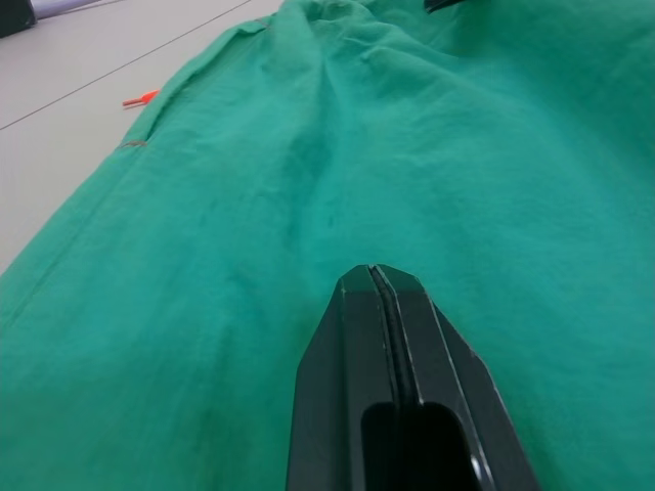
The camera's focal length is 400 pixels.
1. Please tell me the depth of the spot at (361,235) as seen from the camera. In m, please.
0.109 metres.
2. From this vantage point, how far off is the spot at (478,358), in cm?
6.5 centimetres.
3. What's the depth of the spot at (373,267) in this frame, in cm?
8.1 centimetres.
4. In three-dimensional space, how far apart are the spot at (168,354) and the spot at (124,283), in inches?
0.9 inches.
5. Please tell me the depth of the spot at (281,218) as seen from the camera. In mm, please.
113 millimetres.
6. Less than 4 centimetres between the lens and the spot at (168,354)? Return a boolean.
False
